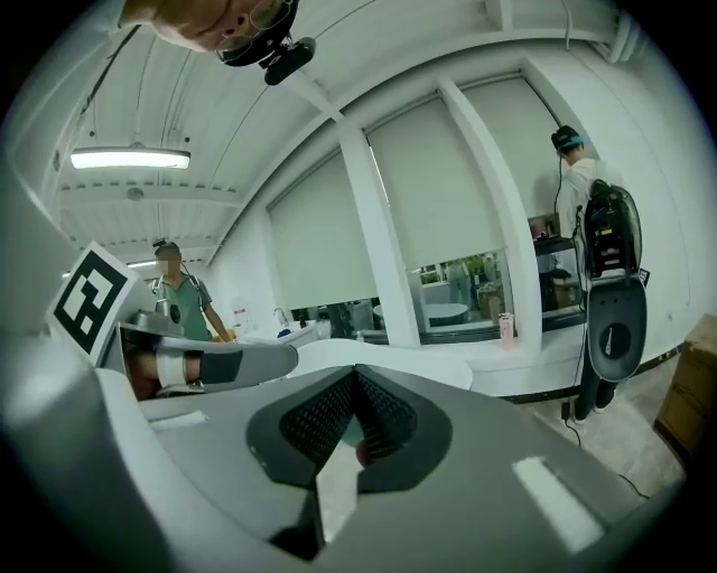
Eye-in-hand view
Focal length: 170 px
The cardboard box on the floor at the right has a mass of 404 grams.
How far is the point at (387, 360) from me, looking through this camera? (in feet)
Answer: 4.3 ft
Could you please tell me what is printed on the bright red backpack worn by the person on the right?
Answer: The backpack on that person is actually black, not bright red.
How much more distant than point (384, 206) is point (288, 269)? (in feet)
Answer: 3.2 ft
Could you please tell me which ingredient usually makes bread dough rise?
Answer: Yeast
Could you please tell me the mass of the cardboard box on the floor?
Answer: The cardboard box has a mass of 404 grams.
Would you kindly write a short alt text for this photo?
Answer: A fisheye view past a grey gripper shows a white room with people wearing headgear, window blinds and a cardboard box.
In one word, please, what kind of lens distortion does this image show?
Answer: Fisheye
